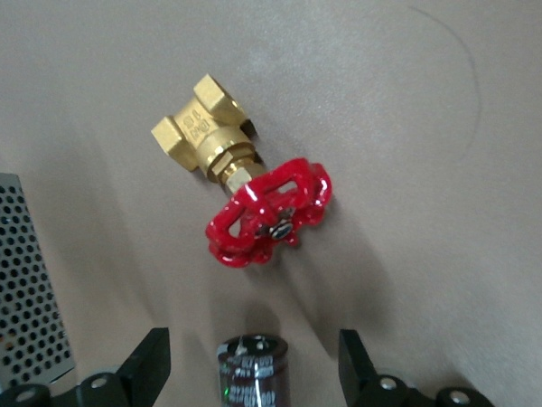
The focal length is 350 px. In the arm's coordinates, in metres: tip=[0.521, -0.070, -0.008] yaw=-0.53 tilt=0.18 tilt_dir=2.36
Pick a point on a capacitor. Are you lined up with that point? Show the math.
Capacitor: pixel (253, 364)
Going straight down, the gripper lands at: (253, 353)
Offset right in the picture ≈ 0.007 m
Offset up in the picture ≈ 0.009 m, ignoring height (the point only appears below the landing spot because of the viewpoint)
Picture right, in the arm's axes = (cos(yaw), sin(yaw)) = (cos(-0.53), sin(-0.53)) = (0.863, -0.506)
Picture up, in the arm's axes = (-sin(yaw), cos(yaw)) = (0.506, 0.863)
Move = offset right × picture right + offset up × picture up = 0.007 × (0.863, -0.506) + 0.009 × (0.506, 0.863) = (0.011, 0.004) m
New position = tip + move = (0.521, -0.070) + (0.011, 0.004) = (0.532, -0.066) m
Distance to move = √(0.011² + 0.004²) = 0.012 m
Lined up (within 0.02 m)? 0.012 < 0.02, so yes
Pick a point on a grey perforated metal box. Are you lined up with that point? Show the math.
Grey perforated metal box: pixel (26, 347)
Going straight down, the gripper lands at: (253, 353)
Offset right in the picture ≈ -0.105 m
Offset up in the picture ≈ 0.005 m
Picture right, in the arm's axes = (cos(yaw), sin(yaw)) = (cos(-0.53), sin(-0.53)) = (0.863, -0.506)
Picture up, in the arm's axes = (-sin(yaw), cos(yaw)) = (0.506, 0.863)
Move = offset right × picture right + offset up × picture up = -0.105 × (0.863, -0.506) + 0.005 × (0.506, 0.863) = (-0.088, 0.057) m
New position = tip + move = (0.521, -0.070) + (-0.088, 0.057) = (0.433, -0.013) m
Distance to move = √((-0.088)² + 0.057²) = 0.105 m
Lined up (within 0.02 m)? 0.105 ≥ 0.02, so no
